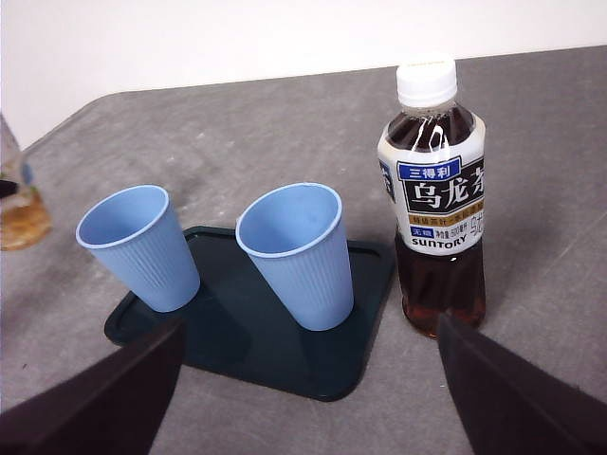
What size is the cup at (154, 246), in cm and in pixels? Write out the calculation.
True size ≈ 12.2 cm
Opposite edges: (103, 200), (198, 285)
Size in pixels = √((198 − 103)² + (285 − 200)²) = 127 px
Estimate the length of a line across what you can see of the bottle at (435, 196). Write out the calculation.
True size ≈ 5.3 cm
Opposite edges: (389, 196), (483, 196)
Size in pixels = 483 − 389 = 94 px
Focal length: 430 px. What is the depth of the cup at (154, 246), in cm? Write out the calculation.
Depth = focal length × true size / size in pixels = 430 × 12.2 / 127 = 41.3 cm
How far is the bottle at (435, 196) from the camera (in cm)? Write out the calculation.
Depth = focal length × true size / size in pixels = 430 × 5.3 / 94 = 24.2 cm
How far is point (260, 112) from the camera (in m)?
0.723
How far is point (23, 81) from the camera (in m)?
0.979
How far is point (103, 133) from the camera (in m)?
0.826
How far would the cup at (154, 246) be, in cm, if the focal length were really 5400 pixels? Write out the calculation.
Depth = focal length × true size / size in pixels = 5400 × 12.2 / 127 = 518.7 cm
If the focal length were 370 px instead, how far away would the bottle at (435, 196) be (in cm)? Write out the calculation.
Depth = focal length × true size / size in pixels = 370 × 5.3 / 94 = 20.9 cm
